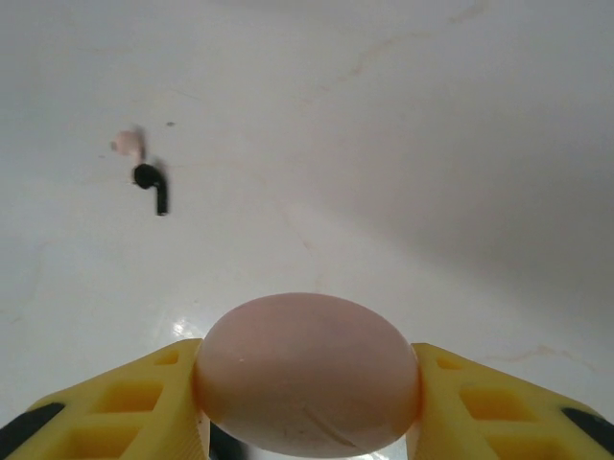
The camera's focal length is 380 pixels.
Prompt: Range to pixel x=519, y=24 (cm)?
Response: I'd estimate 18.1 centimeters.

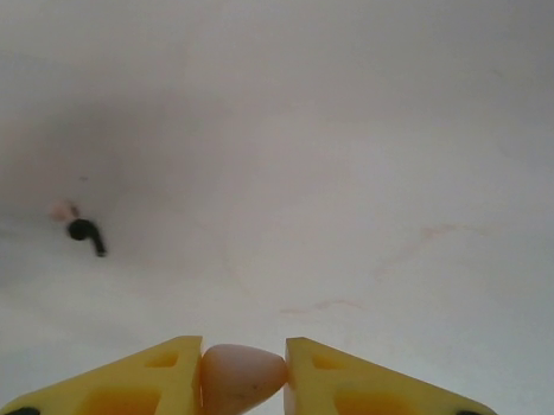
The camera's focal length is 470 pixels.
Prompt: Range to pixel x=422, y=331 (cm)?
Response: I'd estimate 19.9 centimeters.

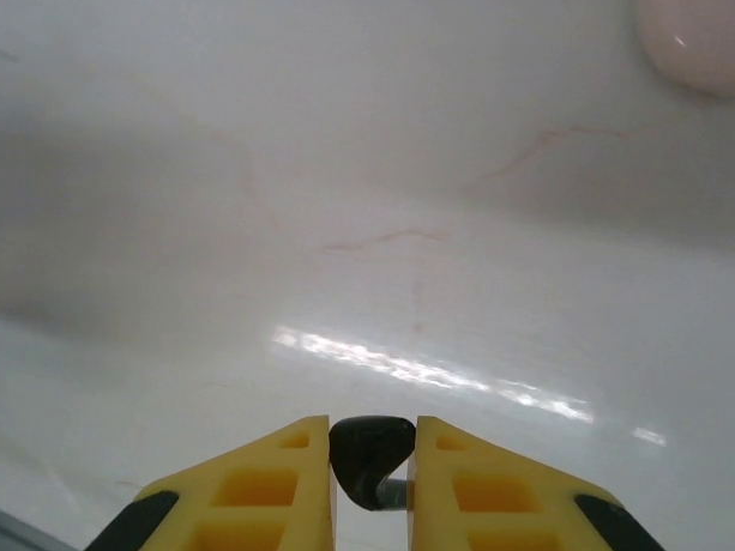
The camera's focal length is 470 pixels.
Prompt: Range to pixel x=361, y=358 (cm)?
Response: I'd estimate 18.2 centimeters.

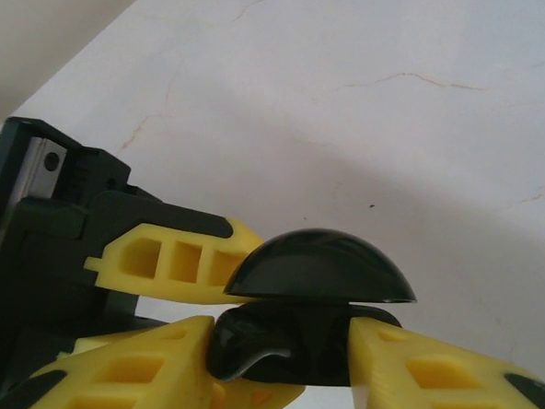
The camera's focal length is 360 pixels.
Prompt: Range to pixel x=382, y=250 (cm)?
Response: I'd estimate 27.2 centimeters.

